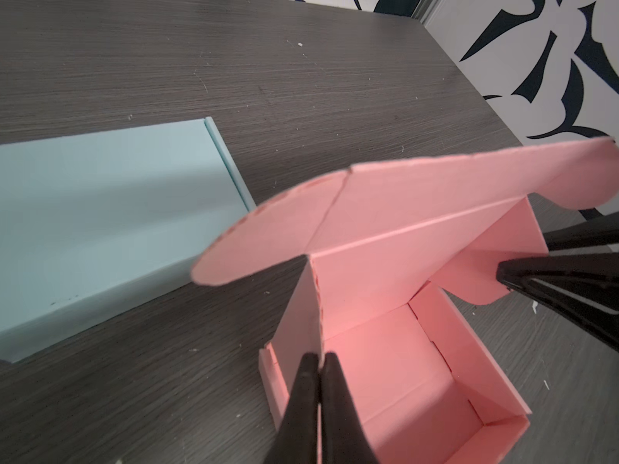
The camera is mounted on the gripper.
The light blue box located at (77,220) appears at a camera distance of 152 millimeters.
The point at (103,288) appears at a camera distance of 144 millimeters.
The point at (188,428) appears at a camera distance of 165 millimeters.
The point at (497,241) appears at a camera distance of 162 millimeters.
The point at (310,367) appears at a camera distance of 79 millimeters.
The point at (144,115) appears at a camera distance of 242 millimeters.
Looking through the camera, the point at (540,277) is about 150 millimeters away.
